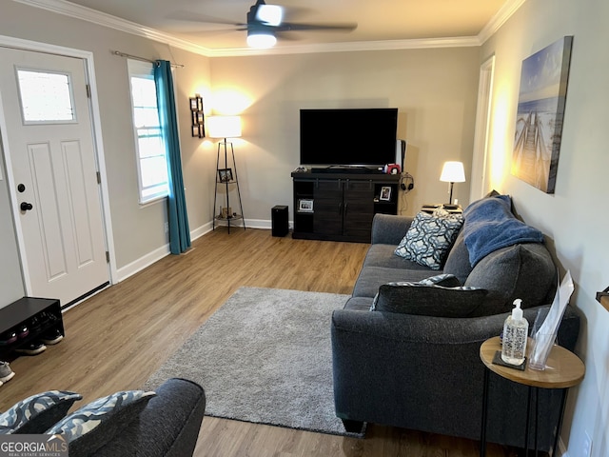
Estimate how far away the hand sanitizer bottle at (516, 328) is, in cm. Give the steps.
Opposite edges: (518, 298), (512, 365)
Actual span across the view ≈ 24.1 cm
Span in the image = √((518 − 512)² + (365 − 298)²) = 67 px
Focal length ≈ 420 px
Depth = focal length × actual span / span in the image = 420 × 24.1 / 67 = 151.1 cm
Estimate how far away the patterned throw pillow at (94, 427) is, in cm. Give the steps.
Opposite edges: (69, 456), (148, 391)
Actual span across the view ≈ 23.7 cm
Span in the image = √((148 − 69)² + (456 − 391)²) = 102 px
Depth = focal length × actual span / span in the image = 420 × 23.7 / 102 = 97.6 cm
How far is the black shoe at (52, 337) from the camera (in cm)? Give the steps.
Opposite edges: (43, 336), (64, 336)
Actual span across the view ≈ 15.1 cm
Span in the image = 64 − 43 = 21 px
Depth = focal length × actual span / span in the image = 420 × 15.1 / 21 = 302.0 cm
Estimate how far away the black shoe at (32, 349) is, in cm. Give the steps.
Opposite edges: (16, 352), (46, 345)
Actual span across the view ≈ 21.0 cm
Span in the image = √((46 − 16)² + (352 − 345)²) = 31 px
Depth = focal length × actual span / span in the image = 420 × 21.0 / 31 = 284.5 cm
